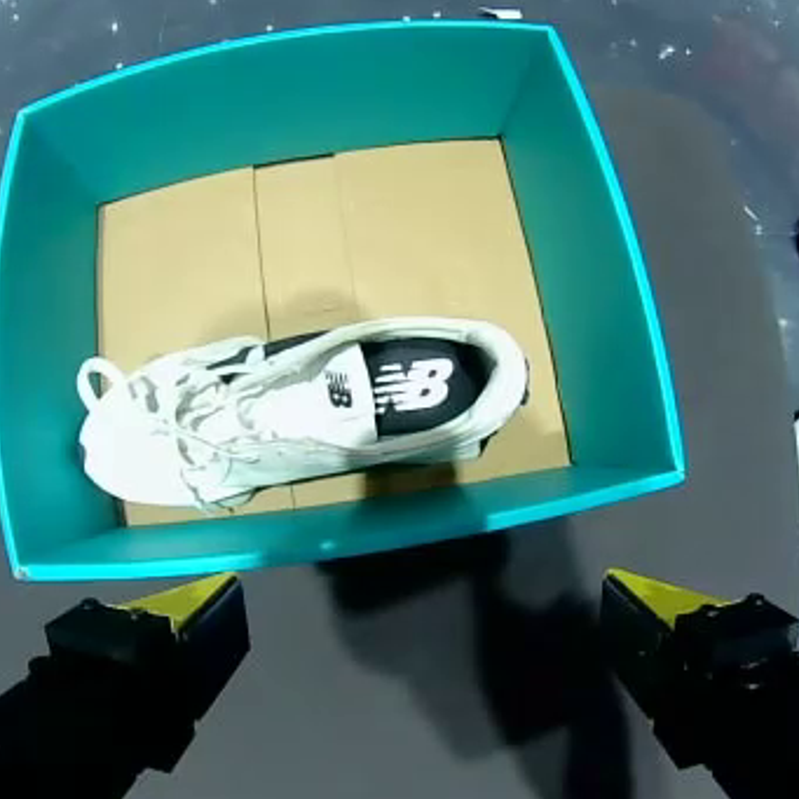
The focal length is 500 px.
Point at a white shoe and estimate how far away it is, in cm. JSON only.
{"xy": [294, 406], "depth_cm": 26.1}
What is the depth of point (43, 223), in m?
0.252
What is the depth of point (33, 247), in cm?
24.1
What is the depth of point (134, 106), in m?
0.249
